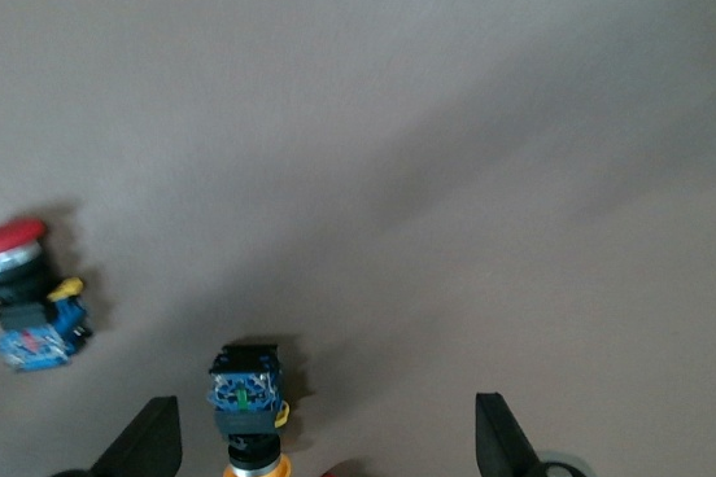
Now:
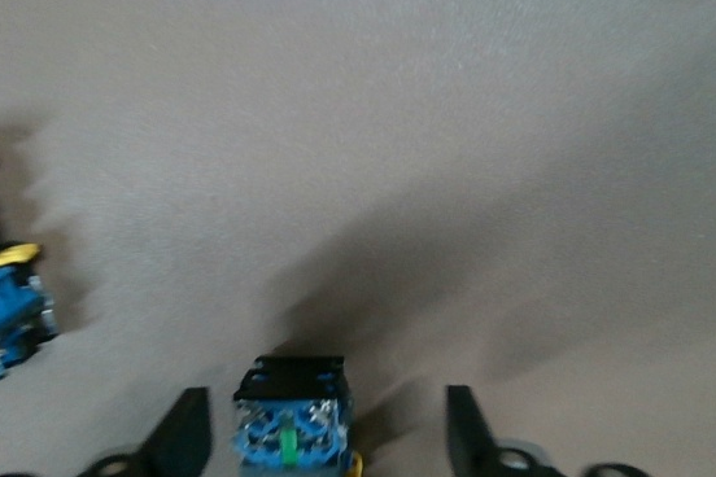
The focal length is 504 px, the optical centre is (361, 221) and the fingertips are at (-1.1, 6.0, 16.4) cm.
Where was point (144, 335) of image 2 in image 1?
[150, 332]
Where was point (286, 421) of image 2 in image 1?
[240, 385]
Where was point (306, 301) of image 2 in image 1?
[252, 310]
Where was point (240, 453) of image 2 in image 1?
[214, 403]
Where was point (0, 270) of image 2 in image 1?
[62, 298]
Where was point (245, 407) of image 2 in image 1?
[215, 377]
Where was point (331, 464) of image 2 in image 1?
[267, 409]
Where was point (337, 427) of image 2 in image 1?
[270, 388]
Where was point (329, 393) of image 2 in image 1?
[265, 369]
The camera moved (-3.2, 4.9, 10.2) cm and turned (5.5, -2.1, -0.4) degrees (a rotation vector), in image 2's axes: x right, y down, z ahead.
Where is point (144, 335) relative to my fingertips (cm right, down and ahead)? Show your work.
In image 1: (150, 332)
Lens distortion: small
With the camera's turn undone = (150, 332) rotated by (-5.5, 2.1, 0.4) degrees = (165, 380)
Disparity in y = 380 − 335 = 45 px
Pixels from centre = 380 − 221 = 159 px
Depth = (focal length × move down − pixels from centre × move ahead) ÷ disparity = (504 × 4.9 − 159 × 10.2) ÷ 45 = (2469.6 − 1621.8) ÷ 45 = 847.8 ÷ 45 = 18.8 cm
Right of the camera = (x − centre x) × depth ÷ focal length = (144 − 361) × 18.8 ÷ 504 = -8.1 cm
Down from the camera = (y − centre y) × depth ÷ focal length = (335 − 221) × 18.8 ÷ 504 = 4.3 cm
Offset = (right, down, depth) − fingertips = (-8.1, 4.3, 18.8) − (-1.1, 6.0, 16.4) = (-7.0, -1.7, 2.4) cm
If I closed now, would that point be between the fingertips? no
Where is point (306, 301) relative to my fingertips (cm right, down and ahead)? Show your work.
In image 1: (252, 310)
Lens distortion: small
With the camera's turn undone = (252, 310) rotated by (-5.5, 2.1, 0.4) degrees = (268, 359)
Disparity in y = 359 − 301 = 58 px
Pixels from centre = 359 − 221 = 138 px
Depth = (focal length × move down − pixels from centre × move ahead) ÷ disparity = (504 × 4.9 − 138 × 10.2) ÷ 58 = (2469.6 − 1407.6) ÷ 58 = 1062 ÷ 58 = 18.3 cm
Right of the camera = (x − centre x) × depth ÷ focal length = (306 − 361) × 18.3 ÷ 504 = -2.0 cm
Down from the camera = (y − centre y) × depth ÷ focal length = (301 − 221) × 18.3 ÷ 504 = 2.9 cm
Offset = (right, down, depth) − fingertips = (-2.0, 2.9, 18.3) − (-1.1, 6.0, 16.4) = (-0.9, -3.1, 1.9) cm
If I closed now, would that point be between the fingertips? no
